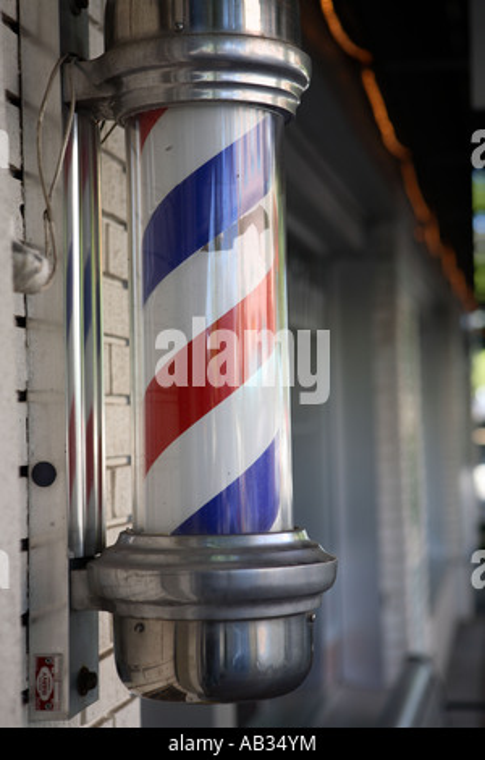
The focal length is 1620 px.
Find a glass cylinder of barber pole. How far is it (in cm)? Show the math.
Location: (210, 320)
Edge pixels: (204, 104), (214, 531)
Apparent size = sqrt((214 - 204)^2 + (531 - 104)^2) = 427 px
True size ≈ 38.9 cm
Depth = focal length * true size / apparent size = 1620 * 38.9 / 427 = 147.6 cm
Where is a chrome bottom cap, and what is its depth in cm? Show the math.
Location: (210, 612)
Edge pixels: (75, 605), (314, 612)
Apparent size = sqrt((314 - 75)^2 + (612 - 605)^2) = 239 px
True size ≈ 21.4 cm
Depth = focal length * true size / apparent size = 1620 * 21.4 / 239 = 145.1 cm
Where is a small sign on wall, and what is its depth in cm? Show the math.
Location: (49, 683)
Edge pixels: (47, 712), (49, 655)
Apparent size = sqrt((49 - 47)^2 + (712 - 655)^2) = 57 px
True size ≈ 5.3 cm
Depth = focal length * true size / apparent size = 1620 * 5.3 / 57 = 150.6 cm
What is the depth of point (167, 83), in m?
1.472
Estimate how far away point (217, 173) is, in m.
1.468
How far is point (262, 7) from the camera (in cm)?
149.3
